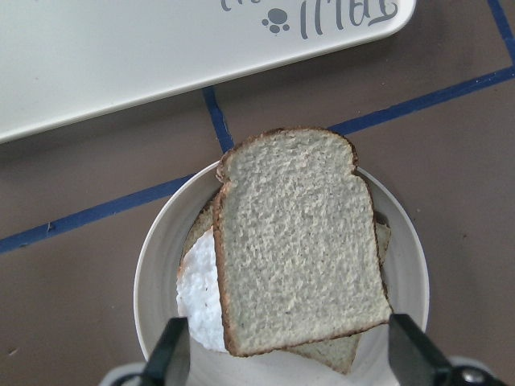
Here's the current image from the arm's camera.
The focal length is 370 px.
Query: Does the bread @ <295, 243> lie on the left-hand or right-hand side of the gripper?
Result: Right
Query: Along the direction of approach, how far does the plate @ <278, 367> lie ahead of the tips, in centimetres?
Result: Approx. 10.1 centimetres
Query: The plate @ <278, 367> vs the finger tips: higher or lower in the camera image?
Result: Lower
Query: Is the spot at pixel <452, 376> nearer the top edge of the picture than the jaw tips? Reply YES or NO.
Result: NO
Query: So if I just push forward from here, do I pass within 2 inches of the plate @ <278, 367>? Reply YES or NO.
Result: NO
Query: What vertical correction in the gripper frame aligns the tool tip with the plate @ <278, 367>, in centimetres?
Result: 8.0 centimetres down
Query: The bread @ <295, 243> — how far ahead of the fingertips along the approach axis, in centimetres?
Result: Approx. 7.6 centimetres
